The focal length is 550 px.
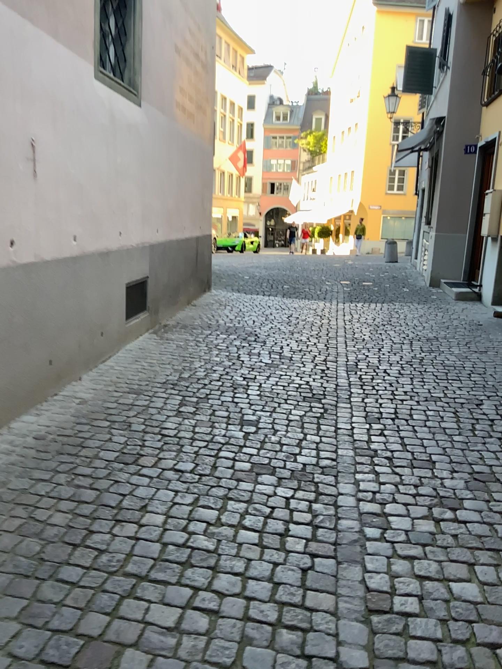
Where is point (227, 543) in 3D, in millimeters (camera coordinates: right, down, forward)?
(-85, 821, 2105)

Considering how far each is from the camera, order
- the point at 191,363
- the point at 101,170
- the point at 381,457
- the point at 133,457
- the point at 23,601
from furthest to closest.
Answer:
the point at 191,363 > the point at 101,170 > the point at 381,457 > the point at 133,457 > the point at 23,601

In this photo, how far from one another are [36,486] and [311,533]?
119 centimetres

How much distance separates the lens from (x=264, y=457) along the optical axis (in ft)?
9.51

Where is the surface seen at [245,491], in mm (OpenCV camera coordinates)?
(-19, 746, 2521)

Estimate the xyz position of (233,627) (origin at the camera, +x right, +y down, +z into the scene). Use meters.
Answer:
(-0.05, 0.91, 1.69)

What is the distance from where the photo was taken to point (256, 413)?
3.53 metres

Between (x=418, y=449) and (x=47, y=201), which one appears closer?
(x=418, y=449)

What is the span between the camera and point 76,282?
3.88 m

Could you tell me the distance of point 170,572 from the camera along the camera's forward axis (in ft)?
6.28

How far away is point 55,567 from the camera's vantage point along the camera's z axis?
1.89m

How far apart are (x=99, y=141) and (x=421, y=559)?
356 centimetres

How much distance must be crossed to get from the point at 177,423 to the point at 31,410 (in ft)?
2.85

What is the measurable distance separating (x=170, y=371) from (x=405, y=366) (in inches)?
78.8

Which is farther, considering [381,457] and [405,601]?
[381,457]

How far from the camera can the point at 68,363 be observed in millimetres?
3789

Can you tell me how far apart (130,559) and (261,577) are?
0.47m

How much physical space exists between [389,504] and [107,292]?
299cm

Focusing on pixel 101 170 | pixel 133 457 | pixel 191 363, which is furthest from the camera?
pixel 191 363

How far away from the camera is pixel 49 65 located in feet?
10.7

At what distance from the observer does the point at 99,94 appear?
4191 mm

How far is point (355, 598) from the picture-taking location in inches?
73.0
